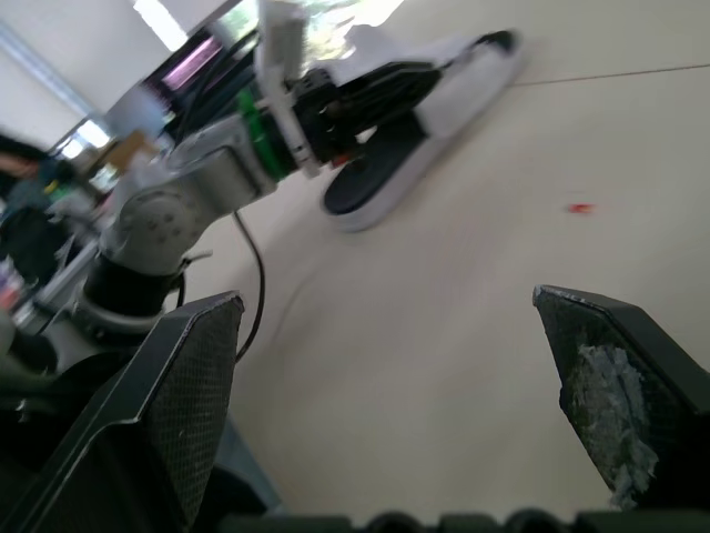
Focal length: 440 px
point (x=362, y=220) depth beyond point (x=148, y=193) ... 77 mm
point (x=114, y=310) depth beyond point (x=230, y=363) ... 260 mm
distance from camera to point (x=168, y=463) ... 64 mm
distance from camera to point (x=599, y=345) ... 76 mm
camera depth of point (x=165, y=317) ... 81 mm
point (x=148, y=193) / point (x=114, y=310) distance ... 107 mm
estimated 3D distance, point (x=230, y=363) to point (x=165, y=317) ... 19 mm
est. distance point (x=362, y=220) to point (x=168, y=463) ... 339 mm
